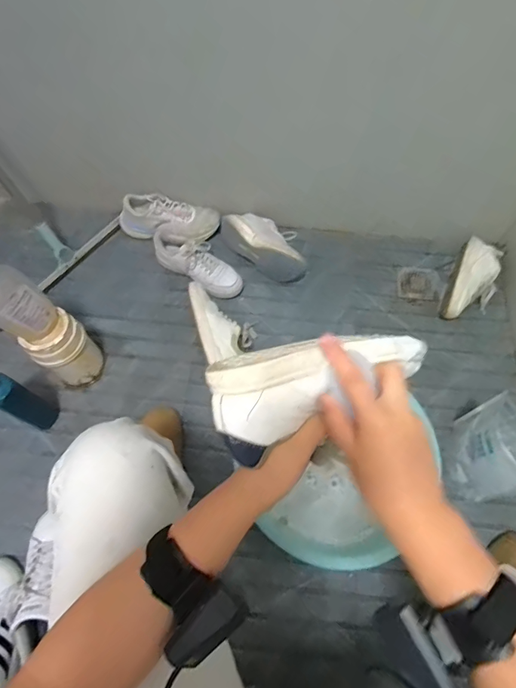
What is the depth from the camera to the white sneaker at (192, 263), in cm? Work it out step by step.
Edges: (153, 236), (242, 290)
True span across the line of sight ≈ 24.5 cm
Span in the image = √((242 - 153)² + (290 - 236)²) = 104 px
Focal length ≈ 400 px
Depth = focal length × true span / span in the image = 400 × 24.5 / 104 = 94.2 cm
